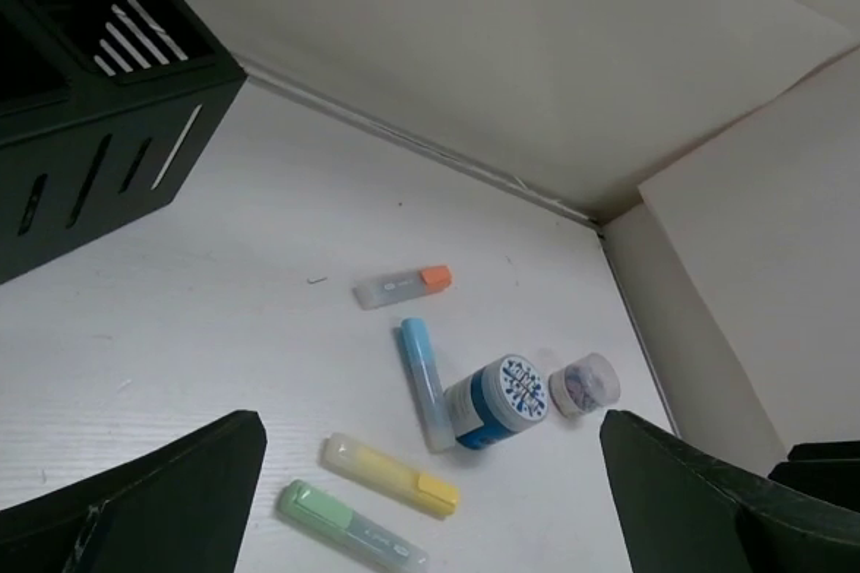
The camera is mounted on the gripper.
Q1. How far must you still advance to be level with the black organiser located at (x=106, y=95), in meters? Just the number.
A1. 0.170

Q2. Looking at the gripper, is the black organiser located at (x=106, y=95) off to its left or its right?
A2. left

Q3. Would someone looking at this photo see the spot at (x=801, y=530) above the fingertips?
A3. no

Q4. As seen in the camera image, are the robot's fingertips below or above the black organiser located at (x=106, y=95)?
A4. below

